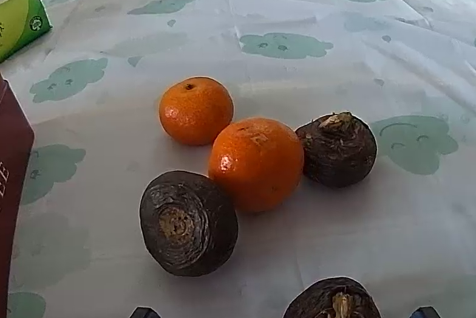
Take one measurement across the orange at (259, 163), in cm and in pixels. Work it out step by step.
True size ≈ 3.7 cm
Endpoints: (226, 127), (288, 194)
Size in the image = √((288 - 226)² + (194 - 127)²) = 91 px
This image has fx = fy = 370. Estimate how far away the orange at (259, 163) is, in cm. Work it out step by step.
Distance from the camera = focal length × true size / size in the image = 370 × 3.7 / 91 = 15.0 cm
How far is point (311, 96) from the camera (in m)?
0.215
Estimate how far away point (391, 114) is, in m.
0.208
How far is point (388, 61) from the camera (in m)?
0.242
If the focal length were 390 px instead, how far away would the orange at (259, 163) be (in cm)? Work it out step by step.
Distance from the camera = focal length × true size / size in the image = 390 × 3.7 / 91 = 15.9 cm
